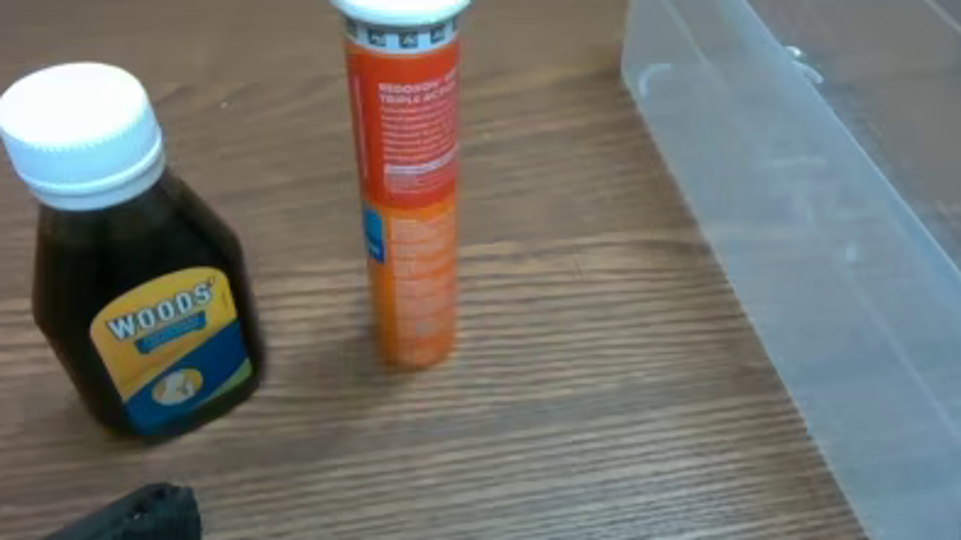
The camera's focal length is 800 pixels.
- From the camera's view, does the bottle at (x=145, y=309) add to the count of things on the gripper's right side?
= no
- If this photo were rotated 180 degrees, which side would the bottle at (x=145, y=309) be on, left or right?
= right
